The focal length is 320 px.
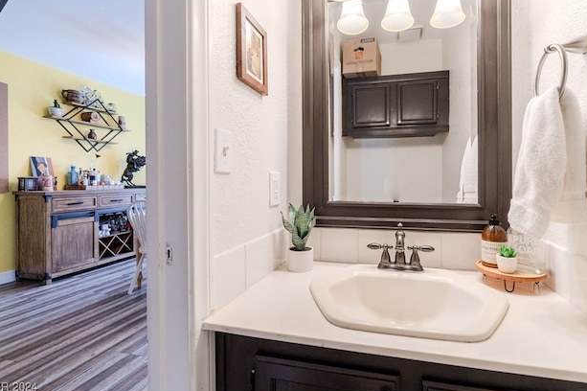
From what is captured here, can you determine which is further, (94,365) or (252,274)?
(94,365)

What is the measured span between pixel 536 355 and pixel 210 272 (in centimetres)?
64

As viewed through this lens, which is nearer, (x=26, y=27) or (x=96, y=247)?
(x=26, y=27)

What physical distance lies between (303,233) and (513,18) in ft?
3.32

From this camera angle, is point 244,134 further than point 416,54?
No

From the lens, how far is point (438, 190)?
1.16 metres

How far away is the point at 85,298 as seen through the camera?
2.79m

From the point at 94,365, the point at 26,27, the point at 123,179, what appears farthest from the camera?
the point at 123,179

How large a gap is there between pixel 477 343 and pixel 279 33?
1115mm

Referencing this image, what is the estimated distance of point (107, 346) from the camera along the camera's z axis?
78.1 inches

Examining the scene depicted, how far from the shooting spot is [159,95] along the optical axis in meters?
0.65

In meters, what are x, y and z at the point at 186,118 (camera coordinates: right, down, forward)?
(-0.22, -0.16, 0.64)

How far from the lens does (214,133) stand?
2.39 feet

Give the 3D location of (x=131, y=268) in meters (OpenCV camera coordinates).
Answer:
(-1.96, 0.89, 3.82)

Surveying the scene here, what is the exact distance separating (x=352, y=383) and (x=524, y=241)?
76 cm

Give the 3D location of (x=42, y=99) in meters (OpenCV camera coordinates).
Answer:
(-2.81, -1.08, 3.51)

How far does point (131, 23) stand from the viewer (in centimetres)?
277

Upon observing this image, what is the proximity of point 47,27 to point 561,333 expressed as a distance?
12.4 feet

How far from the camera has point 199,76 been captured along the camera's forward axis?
654 millimetres

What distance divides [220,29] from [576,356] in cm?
98

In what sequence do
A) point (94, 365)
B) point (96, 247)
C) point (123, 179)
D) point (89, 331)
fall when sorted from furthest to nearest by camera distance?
point (123, 179)
point (96, 247)
point (89, 331)
point (94, 365)

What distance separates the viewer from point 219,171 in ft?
2.45

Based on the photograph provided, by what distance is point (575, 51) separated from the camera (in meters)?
0.76
